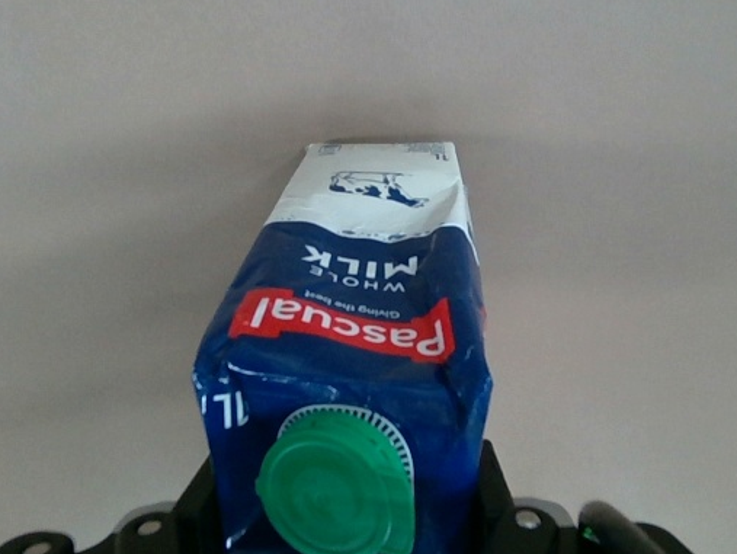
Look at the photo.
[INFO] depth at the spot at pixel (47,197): 306 mm.
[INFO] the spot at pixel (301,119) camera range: 285 mm.
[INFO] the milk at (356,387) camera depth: 111 mm.
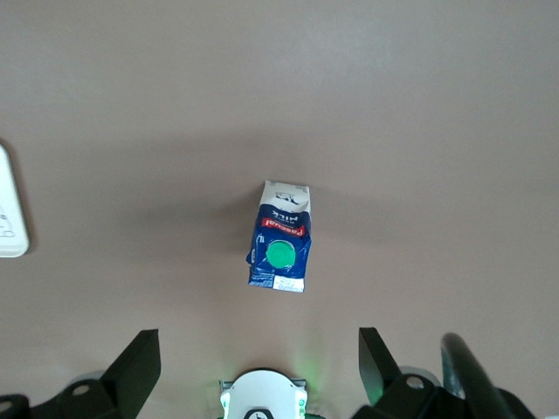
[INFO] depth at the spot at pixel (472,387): 101 mm.
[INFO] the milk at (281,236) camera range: 409 mm.
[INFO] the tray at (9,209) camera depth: 589 mm.
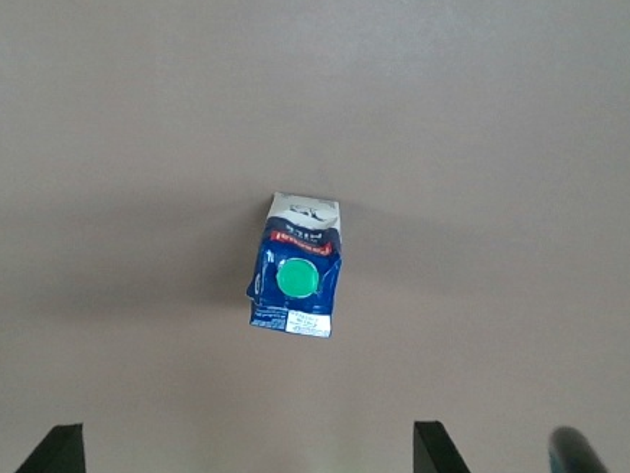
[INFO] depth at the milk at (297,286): 461 mm.
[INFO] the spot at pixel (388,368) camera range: 699 mm.
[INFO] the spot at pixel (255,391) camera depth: 704 mm.
